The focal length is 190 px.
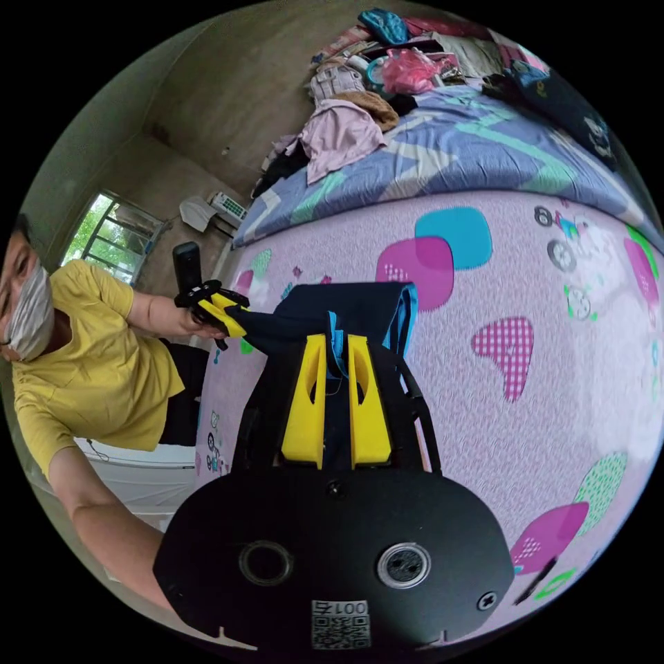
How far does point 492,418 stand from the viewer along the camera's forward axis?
0.246 metres

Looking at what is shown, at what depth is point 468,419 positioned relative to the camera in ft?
0.885

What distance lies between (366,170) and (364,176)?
36 millimetres

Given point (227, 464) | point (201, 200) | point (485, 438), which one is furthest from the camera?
point (201, 200)

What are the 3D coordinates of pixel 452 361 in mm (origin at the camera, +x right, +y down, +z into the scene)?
(219, 40, 314)

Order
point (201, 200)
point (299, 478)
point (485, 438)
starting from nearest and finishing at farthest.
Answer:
point (299, 478) < point (485, 438) < point (201, 200)

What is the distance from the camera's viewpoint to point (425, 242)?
15.76 inches

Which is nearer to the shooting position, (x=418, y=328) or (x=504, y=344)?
(x=504, y=344)

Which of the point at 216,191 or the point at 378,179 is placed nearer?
the point at 378,179

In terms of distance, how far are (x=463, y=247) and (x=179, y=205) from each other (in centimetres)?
521.4

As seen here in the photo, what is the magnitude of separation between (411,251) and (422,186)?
208mm

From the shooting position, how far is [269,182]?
919 millimetres

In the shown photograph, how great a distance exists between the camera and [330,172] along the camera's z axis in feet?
1.929

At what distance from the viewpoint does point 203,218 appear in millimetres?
3143

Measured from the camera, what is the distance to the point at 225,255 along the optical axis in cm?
416.3

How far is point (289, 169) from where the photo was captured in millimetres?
835

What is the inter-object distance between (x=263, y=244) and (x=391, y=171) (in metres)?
0.668

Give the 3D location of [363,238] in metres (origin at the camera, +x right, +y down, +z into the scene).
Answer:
(0.088, -0.287, 0.512)

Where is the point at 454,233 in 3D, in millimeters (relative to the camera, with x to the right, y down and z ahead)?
(284, -246, 360)

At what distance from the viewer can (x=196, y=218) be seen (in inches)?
120.05

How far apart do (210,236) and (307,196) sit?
4.594m

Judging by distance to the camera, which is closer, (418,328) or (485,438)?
(485,438)

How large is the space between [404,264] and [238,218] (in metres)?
5.142
